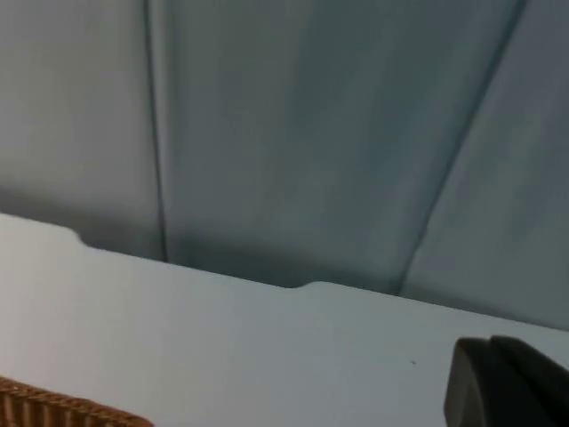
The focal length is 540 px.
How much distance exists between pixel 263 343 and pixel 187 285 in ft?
0.522

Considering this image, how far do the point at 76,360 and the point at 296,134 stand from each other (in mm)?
425

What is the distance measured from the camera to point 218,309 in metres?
0.820

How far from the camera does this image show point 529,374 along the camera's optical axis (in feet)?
0.334

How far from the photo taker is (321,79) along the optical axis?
0.642m

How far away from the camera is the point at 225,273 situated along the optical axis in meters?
0.952

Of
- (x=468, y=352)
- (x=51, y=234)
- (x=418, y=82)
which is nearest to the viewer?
(x=468, y=352)

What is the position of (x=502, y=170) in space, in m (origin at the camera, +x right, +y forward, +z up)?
(0.271, 0.675, 0.073)

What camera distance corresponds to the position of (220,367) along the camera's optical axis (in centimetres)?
74.9

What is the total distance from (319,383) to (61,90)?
1.783 feet

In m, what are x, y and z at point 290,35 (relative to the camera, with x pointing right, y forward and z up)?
(0.008, 0.614, 0.219)

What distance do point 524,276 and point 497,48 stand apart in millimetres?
358

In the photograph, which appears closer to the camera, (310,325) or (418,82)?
(418,82)

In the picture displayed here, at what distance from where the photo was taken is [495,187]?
694 mm

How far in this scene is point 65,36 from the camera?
27.57 inches

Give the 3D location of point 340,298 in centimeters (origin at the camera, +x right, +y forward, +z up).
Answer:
(8.9, 85.2, -10.9)

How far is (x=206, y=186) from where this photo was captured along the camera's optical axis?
0.815 metres

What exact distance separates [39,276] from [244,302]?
318mm

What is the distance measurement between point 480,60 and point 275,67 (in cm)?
22.9

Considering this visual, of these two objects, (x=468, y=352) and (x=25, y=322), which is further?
(x=25, y=322)

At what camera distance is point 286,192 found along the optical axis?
30.75 inches

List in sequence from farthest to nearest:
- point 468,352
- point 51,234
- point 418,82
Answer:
point 51,234 > point 418,82 > point 468,352

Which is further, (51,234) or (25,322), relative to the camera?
(51,234)
